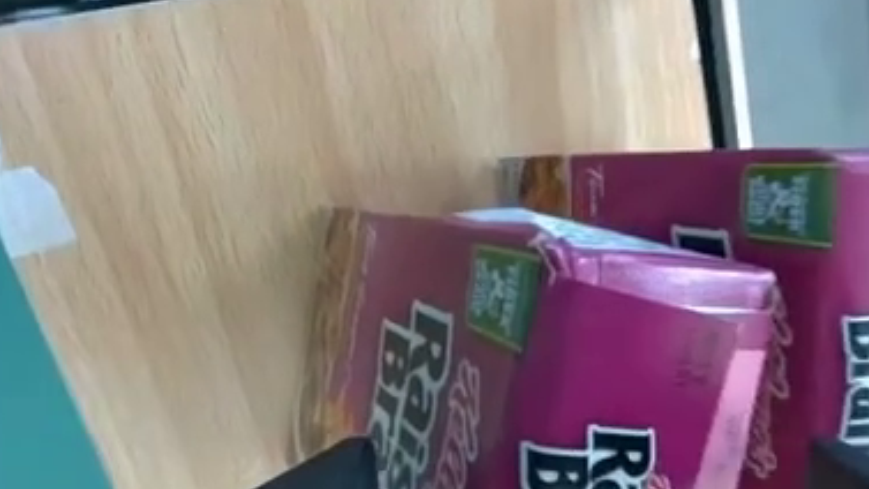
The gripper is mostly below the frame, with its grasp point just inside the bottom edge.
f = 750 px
How long is a straight line from the fingertips to the Raisin Bran boxes at <646, 460>?
Answer:
1.2 centimetres
